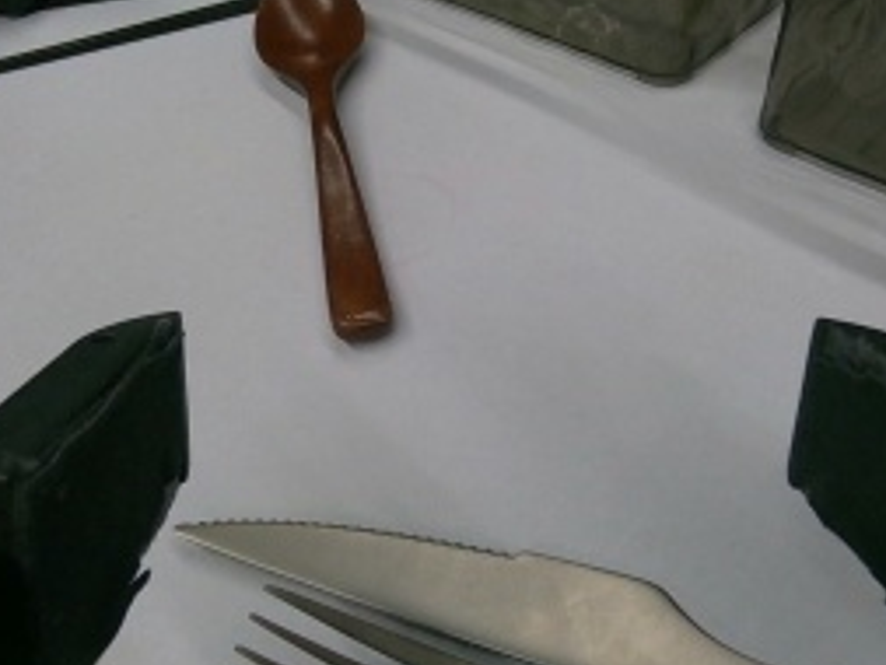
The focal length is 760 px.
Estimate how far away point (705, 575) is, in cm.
14.0
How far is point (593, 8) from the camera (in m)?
0.24
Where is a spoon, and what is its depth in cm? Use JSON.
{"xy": [306, 26], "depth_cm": 26.6}
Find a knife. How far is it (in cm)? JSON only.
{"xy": [579, 617], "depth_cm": 13.7}
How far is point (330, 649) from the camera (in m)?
0.14
